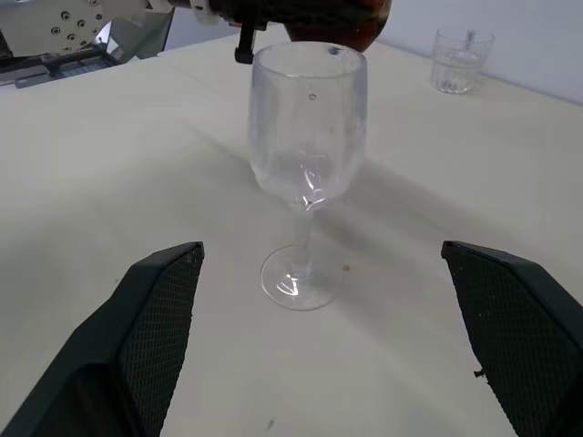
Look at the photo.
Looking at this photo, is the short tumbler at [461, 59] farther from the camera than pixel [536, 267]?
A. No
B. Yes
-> B
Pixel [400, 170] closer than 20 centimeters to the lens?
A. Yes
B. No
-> B
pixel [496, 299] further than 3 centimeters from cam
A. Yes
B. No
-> A
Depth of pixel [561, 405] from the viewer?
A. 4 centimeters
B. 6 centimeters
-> B
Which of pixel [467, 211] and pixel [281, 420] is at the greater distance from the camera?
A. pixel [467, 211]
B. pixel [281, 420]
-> A
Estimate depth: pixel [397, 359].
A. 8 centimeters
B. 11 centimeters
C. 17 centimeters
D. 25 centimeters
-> D
